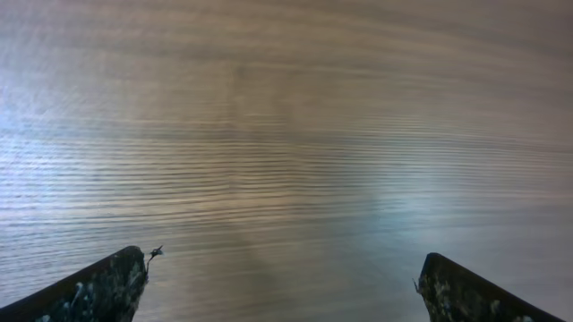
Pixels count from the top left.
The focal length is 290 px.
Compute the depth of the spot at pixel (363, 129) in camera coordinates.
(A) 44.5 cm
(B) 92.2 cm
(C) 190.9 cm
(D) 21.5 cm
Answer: D
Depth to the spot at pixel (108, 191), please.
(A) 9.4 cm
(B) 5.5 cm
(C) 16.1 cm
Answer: C
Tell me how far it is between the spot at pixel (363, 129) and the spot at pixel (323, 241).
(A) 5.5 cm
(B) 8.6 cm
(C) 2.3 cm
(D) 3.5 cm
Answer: B
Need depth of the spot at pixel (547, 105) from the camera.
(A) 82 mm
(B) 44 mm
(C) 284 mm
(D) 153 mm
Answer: C
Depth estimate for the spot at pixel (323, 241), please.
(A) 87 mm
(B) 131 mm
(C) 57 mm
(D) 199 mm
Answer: D
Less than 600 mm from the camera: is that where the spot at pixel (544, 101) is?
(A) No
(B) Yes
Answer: B
